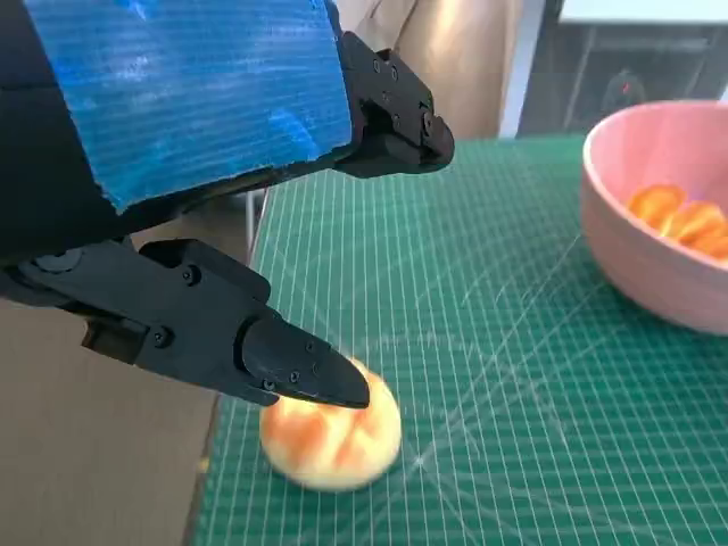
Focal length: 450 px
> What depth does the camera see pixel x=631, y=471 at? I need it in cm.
24.8 centimetres, roughly.
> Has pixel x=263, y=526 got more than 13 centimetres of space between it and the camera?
yes
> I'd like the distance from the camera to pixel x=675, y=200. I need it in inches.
I'd estimate 12.4 inches.
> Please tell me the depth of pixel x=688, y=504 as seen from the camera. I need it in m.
Roughly 0.236 metres.
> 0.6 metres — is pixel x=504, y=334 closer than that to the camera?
yes
